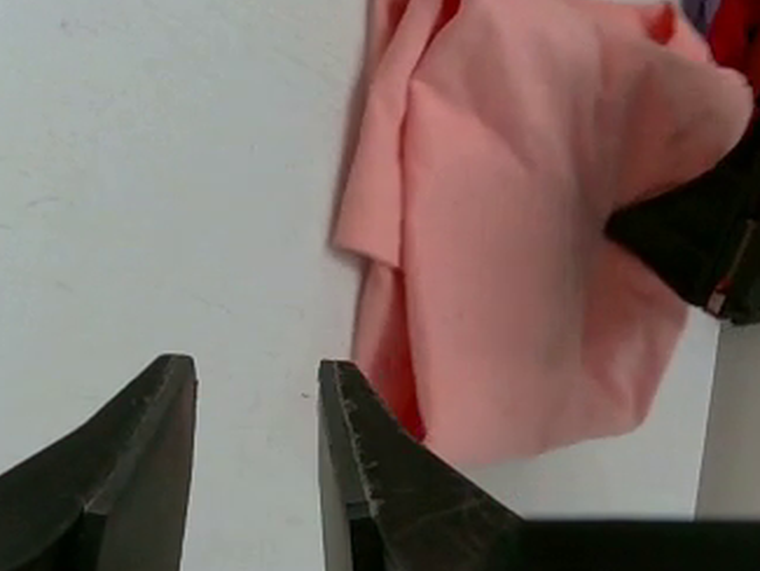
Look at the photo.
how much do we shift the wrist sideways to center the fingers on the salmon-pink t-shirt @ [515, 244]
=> 11.8 cm to the right, approximately.
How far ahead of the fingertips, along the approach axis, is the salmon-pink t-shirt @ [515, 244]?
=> Around 22.2 cm forward.
